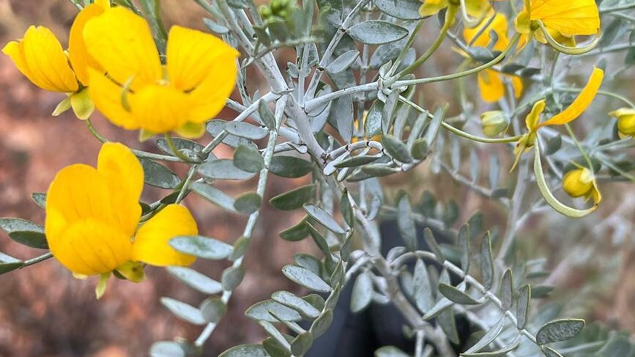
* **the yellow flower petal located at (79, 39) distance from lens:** 6.8 in
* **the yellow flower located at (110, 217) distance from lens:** 6.6 in
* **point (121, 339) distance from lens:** 20.8 in
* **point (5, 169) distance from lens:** 23.8 in
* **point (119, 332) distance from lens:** 20.9 in
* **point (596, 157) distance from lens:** 8.5 in
